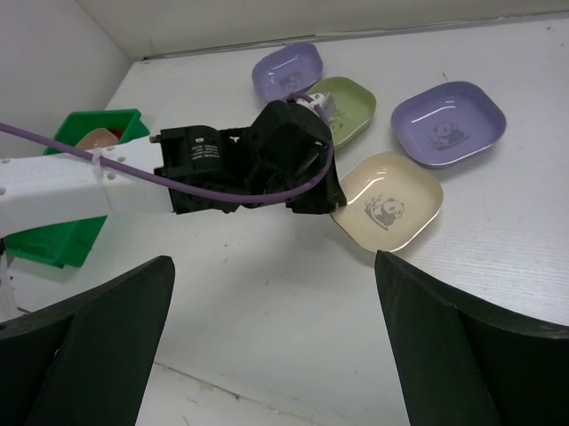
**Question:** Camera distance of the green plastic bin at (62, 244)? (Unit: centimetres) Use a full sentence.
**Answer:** The green plastic bin at (62, 244) has a depth from the camera of 65 centimetres.

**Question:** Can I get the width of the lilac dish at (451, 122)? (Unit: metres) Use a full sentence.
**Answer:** The true width of the lilac dish at (451, 122) is 0.14 metres.

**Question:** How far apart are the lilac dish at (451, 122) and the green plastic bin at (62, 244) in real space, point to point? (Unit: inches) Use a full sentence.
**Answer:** The lilac dish at (451, 122) and the green plastic bin at (62, 244) are 28 inches apart.

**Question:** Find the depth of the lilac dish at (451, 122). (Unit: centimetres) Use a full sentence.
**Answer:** Measured from the camera, the lilac dish at (451, 122) is 55 centimetres away.

